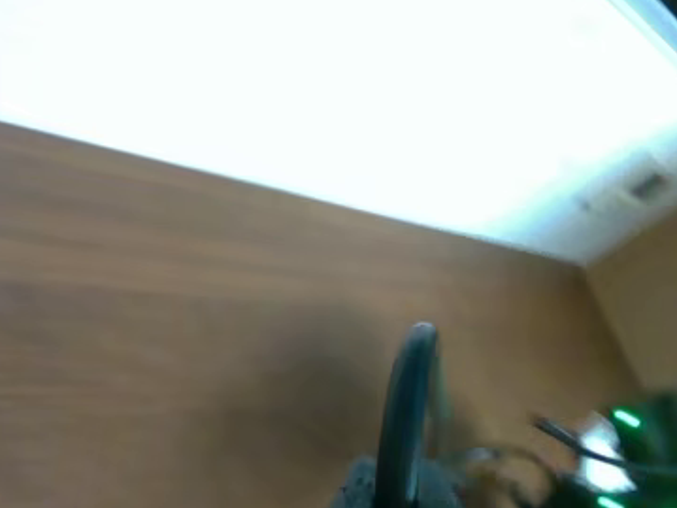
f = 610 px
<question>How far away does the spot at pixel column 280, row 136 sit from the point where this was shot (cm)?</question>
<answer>63</answer>
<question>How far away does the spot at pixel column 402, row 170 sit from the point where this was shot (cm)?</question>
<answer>73</answer>
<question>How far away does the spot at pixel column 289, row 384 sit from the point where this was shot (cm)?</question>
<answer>55</answer>
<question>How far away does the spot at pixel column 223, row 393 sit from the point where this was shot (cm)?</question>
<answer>51</answer>
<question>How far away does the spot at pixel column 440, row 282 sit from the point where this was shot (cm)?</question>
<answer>80</answer>
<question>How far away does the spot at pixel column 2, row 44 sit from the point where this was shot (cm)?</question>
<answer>47</answer>
